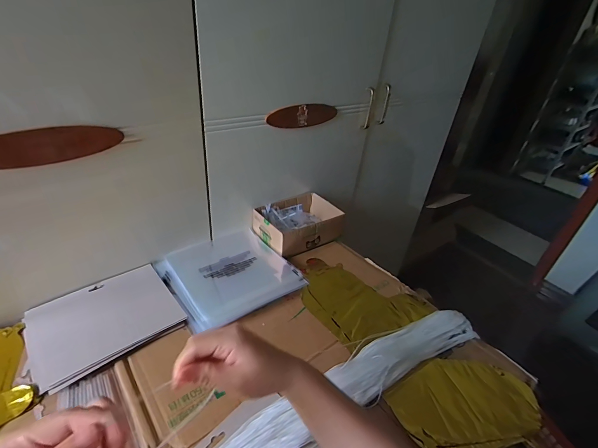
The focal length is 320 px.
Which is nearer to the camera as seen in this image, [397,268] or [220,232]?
[220,232]

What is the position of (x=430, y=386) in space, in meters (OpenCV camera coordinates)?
(0.204, 0.253, 0.492)

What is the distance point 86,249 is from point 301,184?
1.758ft

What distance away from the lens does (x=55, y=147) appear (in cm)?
43.7

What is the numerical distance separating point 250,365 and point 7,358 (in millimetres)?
437

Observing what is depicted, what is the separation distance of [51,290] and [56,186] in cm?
18.7

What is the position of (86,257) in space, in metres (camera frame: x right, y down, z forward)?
(-0.408, 0.065, 0.607)

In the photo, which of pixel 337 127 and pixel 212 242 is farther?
pixel 337 127

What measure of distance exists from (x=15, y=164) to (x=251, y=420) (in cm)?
45.4

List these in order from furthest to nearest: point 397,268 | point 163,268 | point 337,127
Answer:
point 397,268 → point 337,127 → point 163,268

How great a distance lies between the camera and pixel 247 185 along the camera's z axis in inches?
29.87

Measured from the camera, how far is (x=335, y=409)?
317 millimetres

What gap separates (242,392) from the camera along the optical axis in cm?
28.0

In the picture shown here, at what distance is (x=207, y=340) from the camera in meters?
0.282

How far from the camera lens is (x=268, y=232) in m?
0.714

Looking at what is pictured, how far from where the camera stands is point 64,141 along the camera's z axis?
0.444 meters

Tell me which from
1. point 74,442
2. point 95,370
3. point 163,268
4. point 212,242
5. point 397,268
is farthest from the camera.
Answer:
point 397,268

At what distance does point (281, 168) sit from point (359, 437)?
69.2 centimetres

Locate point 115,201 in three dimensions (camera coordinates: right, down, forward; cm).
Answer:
(-37.2, -4.5, 64.0)

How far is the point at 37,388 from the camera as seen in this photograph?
0.424 m

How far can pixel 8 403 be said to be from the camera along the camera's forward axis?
0.407 m

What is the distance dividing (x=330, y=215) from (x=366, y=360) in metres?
0.389

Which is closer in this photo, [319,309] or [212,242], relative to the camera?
[319,309]
